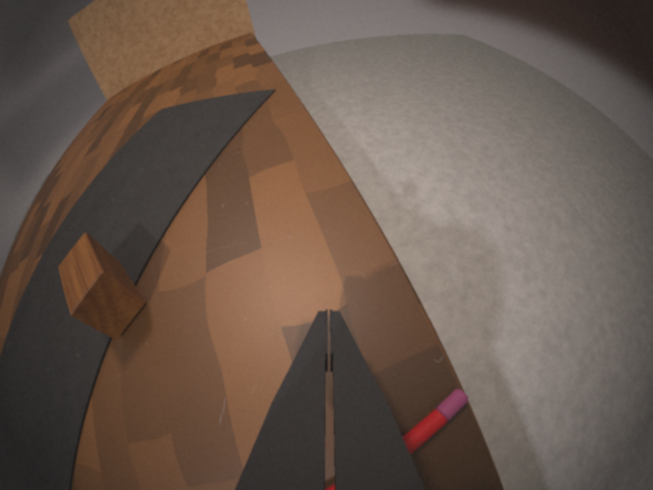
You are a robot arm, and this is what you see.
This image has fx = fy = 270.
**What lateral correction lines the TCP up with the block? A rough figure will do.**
14 cm left

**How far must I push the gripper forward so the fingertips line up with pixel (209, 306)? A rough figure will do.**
4 cm

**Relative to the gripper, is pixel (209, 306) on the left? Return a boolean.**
true

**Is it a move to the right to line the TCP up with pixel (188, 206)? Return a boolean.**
false

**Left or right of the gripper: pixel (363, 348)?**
right

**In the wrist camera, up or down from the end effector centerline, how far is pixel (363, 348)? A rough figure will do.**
3 cm down

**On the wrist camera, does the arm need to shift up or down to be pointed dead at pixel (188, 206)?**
up

